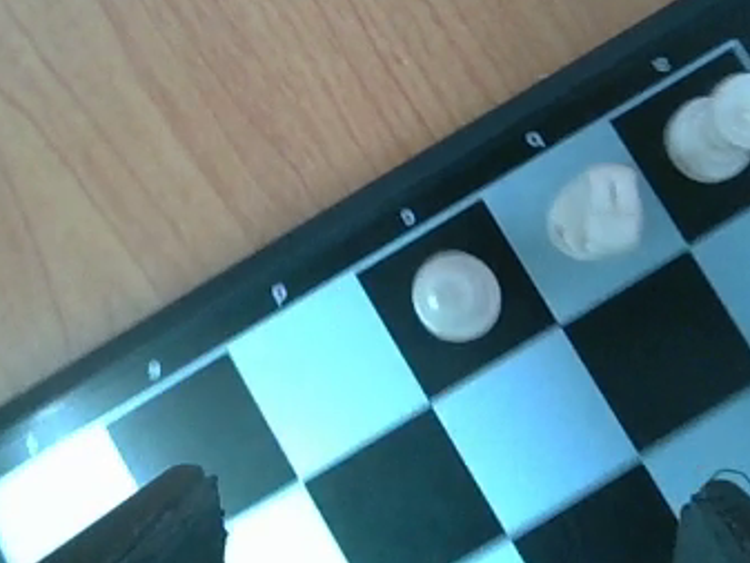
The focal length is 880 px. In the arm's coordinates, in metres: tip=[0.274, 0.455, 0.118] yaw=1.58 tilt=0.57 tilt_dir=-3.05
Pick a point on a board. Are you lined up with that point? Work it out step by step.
Board: at (455, 510)
Spot straight below the gripper: (482, 428)
Error right in the image ≈ -0.005 m
Error up in the image ≈ -0.017 m
Image right, in the arm's axes = (cos(yaw), sin(yaw)) = (cos(1.58), sin(1.58)) = (-0.009, 1.000)
Image up, in the arm's axes = (-sin(yaw), cos(yaw)) = (-1.000, -0.009)
Move = error right × image right + error up × image up = -0.005 × (-0.009, 1.000) + (-0.017) × (-1.000, -0.009) = (0.017, -0.005) m
Target = tip + move = (0.274, 0.455) + (0.017, -0.005) = (0.291, 0.450) m
Distance to move = √(0.017² + (-0.005)²) = 0.018 m
Lined up (within 0.02 m)? 0.018 < 0.02, so yes
